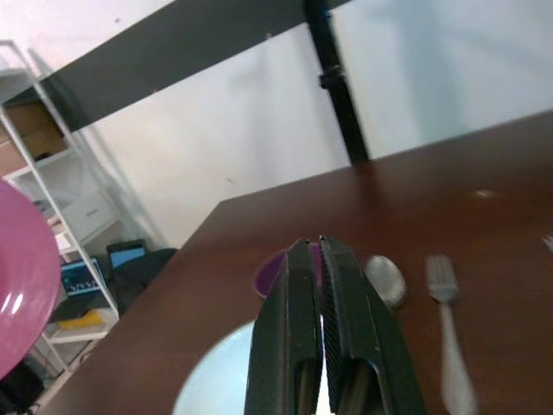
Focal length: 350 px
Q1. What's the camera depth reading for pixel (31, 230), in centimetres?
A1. I'd estimate 25.9 cm.

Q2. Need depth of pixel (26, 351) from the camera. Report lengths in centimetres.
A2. That's 23.8 cm.

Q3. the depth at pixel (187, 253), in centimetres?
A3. Maybe 68.2 cm.

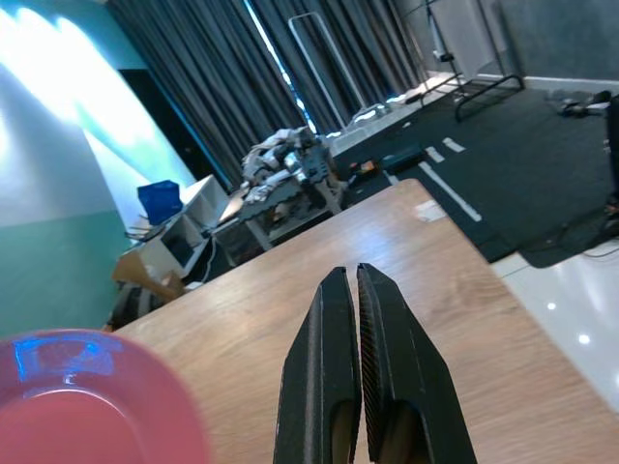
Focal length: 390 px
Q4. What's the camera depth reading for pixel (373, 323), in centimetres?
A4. I'd estimate 7.9 cm.

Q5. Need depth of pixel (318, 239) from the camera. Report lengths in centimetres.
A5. That's 56.8 cm.

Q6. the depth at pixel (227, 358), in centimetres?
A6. Maybe 42.5 cm.

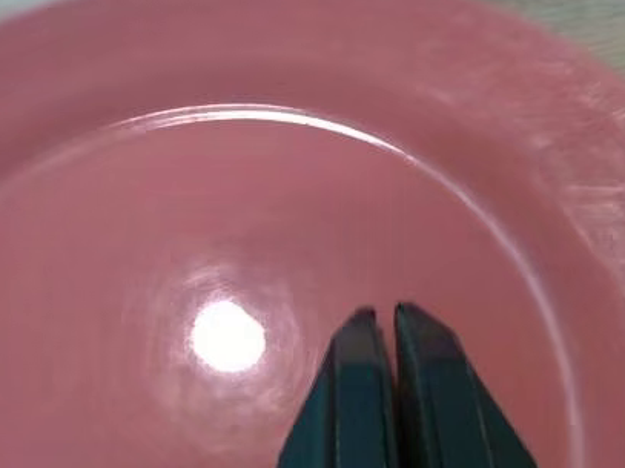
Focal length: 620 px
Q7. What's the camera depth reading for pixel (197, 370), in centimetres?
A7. I'd estimate 11.0 cm.

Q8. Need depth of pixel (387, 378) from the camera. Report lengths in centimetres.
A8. That's 8.1 cm.

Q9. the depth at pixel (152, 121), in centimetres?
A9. Maybe 14.8 cm.

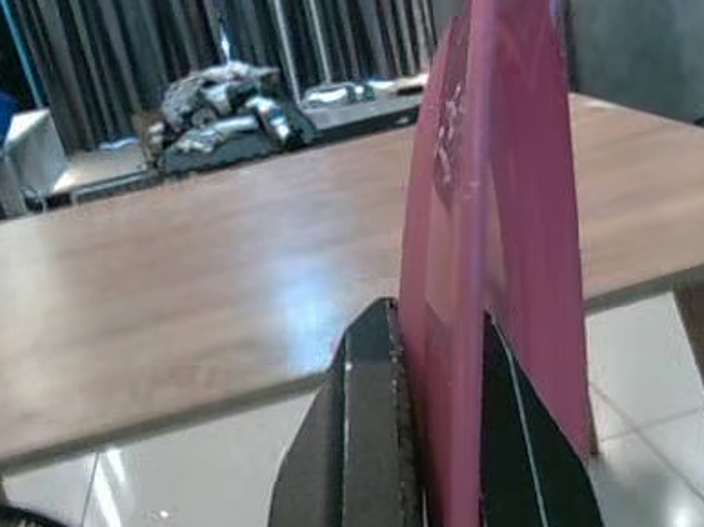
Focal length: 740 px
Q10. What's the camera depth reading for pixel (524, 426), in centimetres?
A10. I'd estimate 7.6 cm.

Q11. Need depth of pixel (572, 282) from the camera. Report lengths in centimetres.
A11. That's 19.7 cm.

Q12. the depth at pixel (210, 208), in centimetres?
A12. Maybe 89.3 cm.

